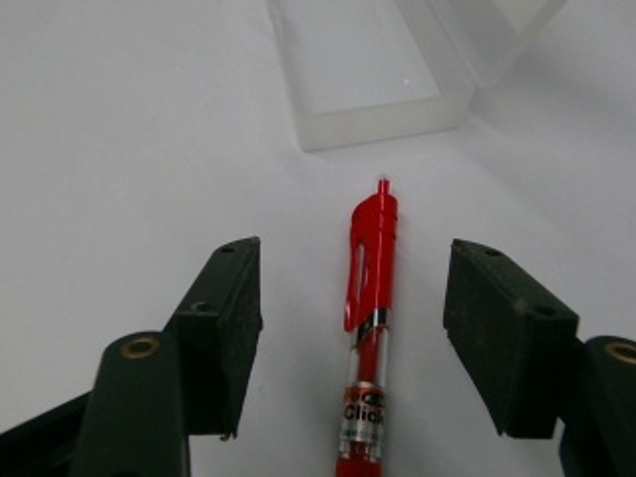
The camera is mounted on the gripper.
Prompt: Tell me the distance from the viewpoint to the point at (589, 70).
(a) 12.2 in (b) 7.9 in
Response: b

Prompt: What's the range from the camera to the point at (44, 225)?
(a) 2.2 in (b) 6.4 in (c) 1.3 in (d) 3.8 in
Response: b

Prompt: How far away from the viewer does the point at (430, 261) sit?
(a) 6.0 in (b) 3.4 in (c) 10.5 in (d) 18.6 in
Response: a

